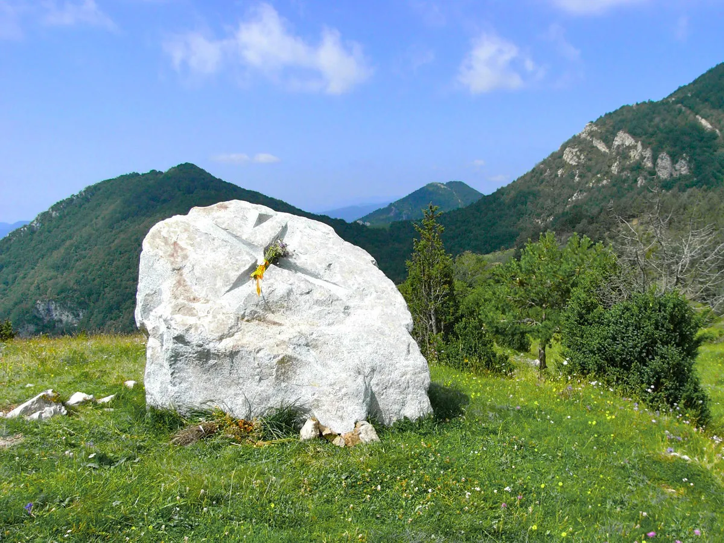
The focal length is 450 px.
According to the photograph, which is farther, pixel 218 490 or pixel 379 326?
pixel 379 326

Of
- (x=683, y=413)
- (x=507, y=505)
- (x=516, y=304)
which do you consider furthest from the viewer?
(x=516, y=304)

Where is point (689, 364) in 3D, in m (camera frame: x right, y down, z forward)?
(8.08, 2.30, 11.16)

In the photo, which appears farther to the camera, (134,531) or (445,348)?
(445,348)

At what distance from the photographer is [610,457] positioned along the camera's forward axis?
725 centimetres

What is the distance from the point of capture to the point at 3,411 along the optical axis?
27.5 ft

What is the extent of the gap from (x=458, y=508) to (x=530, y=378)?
733 centimetres

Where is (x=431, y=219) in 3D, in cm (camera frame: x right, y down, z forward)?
(257, -191, 1669)

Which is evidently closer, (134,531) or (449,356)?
(134,531)

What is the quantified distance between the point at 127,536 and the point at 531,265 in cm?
1843

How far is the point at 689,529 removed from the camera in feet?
17.9

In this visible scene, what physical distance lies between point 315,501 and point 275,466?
3.62 ft

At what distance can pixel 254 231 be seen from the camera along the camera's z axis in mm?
10148

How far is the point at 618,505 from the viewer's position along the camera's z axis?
5.99 m

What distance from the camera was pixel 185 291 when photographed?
8.62 meters

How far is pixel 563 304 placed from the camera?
760 inches

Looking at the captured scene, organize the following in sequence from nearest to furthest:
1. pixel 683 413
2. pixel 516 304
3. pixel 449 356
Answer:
pixel 683 413 < pixel 449 356 < pixel 516 304

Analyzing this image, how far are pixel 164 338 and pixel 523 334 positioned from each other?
21.7m

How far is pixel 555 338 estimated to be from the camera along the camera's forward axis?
19625mm

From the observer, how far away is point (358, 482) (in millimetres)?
6105

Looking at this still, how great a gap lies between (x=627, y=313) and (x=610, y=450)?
18.7 feet

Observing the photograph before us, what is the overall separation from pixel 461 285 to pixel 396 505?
34450 millimetres

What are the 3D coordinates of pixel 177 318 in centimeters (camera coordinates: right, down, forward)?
(-323, 82, 793)
